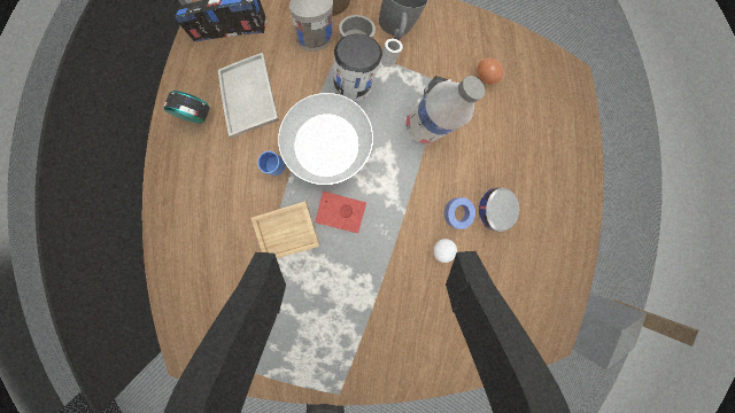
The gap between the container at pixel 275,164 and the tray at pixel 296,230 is 5.6 centimetres.
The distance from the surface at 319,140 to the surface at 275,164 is 8.6 centimetres.
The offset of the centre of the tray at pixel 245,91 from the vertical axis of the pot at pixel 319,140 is 17.9 centimetres.
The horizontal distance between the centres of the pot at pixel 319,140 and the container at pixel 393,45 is 20.3 centimetres.
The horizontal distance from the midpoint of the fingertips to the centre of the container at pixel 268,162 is 14.4 centimetres.
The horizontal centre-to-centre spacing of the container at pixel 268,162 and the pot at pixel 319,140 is 9.4 centimetres.
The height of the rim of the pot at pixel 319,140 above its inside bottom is 5.6 centimetres.
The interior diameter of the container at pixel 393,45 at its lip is 2.1 centimetres.
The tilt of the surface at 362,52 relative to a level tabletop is 0°.
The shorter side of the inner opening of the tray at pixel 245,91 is 8.3 centimetres.
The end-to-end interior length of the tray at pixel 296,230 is 8.2 centimetres.
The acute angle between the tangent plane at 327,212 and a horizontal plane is 0°.
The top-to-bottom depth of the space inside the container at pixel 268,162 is 4.3 centimetres.
